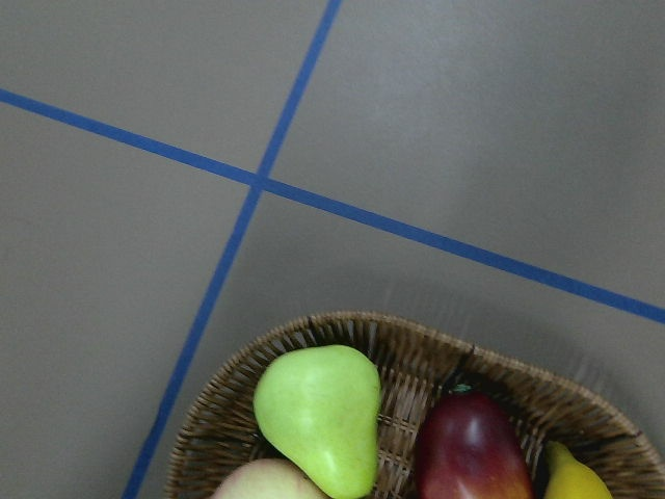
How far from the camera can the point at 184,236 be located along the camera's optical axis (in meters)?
0.353

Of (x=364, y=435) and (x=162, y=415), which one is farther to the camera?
(x=162, y=415)

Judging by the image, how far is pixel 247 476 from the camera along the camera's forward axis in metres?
0.261

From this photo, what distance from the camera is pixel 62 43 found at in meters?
0.383

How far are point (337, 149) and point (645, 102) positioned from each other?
21.6 cm

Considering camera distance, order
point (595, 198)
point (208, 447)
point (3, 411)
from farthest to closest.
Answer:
point (3, 411), point (595, 198), point (208, 447)

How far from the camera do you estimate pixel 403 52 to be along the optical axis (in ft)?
1.154

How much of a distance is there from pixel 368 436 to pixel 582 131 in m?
0.249

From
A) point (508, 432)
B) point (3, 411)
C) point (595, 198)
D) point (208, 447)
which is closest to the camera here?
point (508, 432)

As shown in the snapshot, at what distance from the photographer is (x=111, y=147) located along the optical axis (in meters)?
0.368

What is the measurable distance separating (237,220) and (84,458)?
202mm

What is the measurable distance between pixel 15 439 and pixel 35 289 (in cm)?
11.0

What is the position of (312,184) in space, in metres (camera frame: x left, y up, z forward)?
(0.015, 0.046, 0.347)

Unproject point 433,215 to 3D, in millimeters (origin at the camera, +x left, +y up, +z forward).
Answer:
(-71, 22, 335)

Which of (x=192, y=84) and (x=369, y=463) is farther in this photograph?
(x=192, y=84)

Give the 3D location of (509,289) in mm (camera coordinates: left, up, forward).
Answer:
(-119, -28, 324)

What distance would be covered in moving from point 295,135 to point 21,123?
0.221 metres

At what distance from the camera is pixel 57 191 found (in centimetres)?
36.8

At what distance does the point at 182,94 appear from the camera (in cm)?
36.7

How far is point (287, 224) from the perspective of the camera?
34.6cm

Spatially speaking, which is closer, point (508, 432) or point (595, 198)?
point (508, 432)

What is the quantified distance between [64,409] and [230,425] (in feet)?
0.448

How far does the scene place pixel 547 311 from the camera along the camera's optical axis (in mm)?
320
